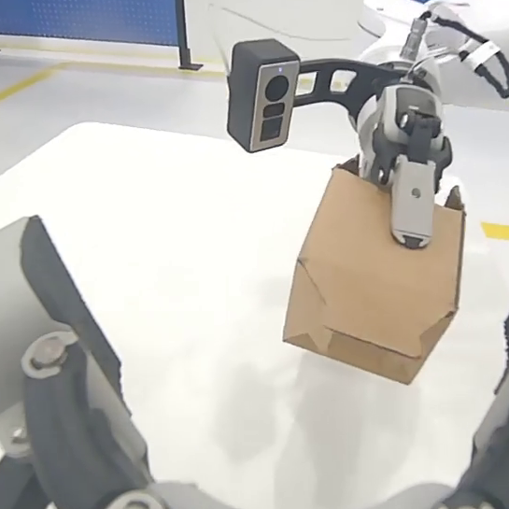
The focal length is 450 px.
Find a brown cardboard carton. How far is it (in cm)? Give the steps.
Location: (368, 302)
Edges: (303, 245), (457, 296)
Apparent span = √((457 − 303)² + (296 − 245)²) = 162 px
Physical span ≈ 8.0 cm
Distance = focal length × physical span ÷ apparent span = 450 × 8.0 ÷ 162 = 22.2 cm
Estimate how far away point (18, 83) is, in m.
2.61
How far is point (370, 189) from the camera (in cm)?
26.4
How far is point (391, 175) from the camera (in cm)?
26.1
